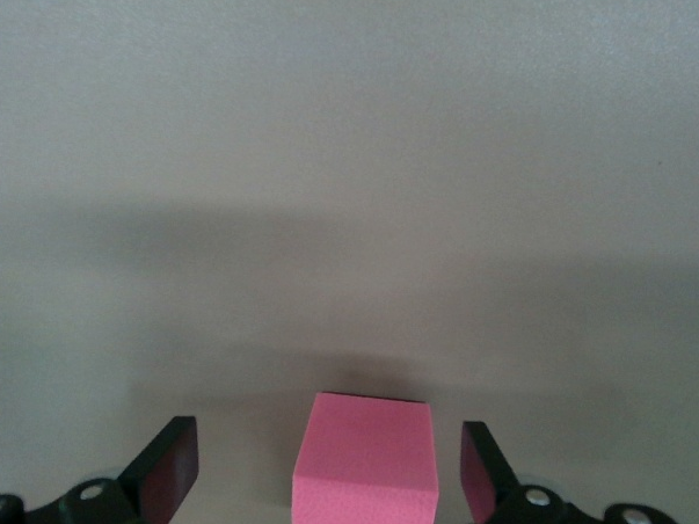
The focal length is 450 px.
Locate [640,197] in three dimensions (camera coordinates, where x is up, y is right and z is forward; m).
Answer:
(0.029, 0.131, 0.199)

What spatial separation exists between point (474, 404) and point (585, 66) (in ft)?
0.550

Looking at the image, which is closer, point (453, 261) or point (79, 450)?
point (453, 261)

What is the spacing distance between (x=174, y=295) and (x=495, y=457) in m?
0.176

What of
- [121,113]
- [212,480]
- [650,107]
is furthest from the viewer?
[212,480]

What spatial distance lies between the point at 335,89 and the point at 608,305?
6.45 inches

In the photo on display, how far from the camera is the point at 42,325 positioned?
24.7 centimetres

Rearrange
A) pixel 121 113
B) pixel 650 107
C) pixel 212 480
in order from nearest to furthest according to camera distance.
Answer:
1. pixel 650 107
2. pixel 121 113
3. pixel 212 480

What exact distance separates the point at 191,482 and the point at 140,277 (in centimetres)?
12.2

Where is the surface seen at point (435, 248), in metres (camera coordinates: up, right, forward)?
(0.006, 0.041, 0.214)

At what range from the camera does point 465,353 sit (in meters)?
0.227

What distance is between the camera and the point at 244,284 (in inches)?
9.00

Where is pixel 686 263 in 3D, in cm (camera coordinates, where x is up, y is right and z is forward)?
(-0.1, 15.7, 20.4)

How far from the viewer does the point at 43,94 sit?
213 mm

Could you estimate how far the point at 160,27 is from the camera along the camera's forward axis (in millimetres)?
200

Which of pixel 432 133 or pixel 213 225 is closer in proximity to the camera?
pixel 432 133

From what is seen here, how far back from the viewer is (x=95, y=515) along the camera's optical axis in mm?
95

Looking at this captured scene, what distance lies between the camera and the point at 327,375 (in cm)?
23.8

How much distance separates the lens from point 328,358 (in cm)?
23.5

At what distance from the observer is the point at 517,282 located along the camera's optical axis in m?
0.215

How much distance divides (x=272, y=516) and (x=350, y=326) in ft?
0.442

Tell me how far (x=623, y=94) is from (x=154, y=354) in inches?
10.20

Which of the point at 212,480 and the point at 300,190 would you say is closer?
the point at 300,190
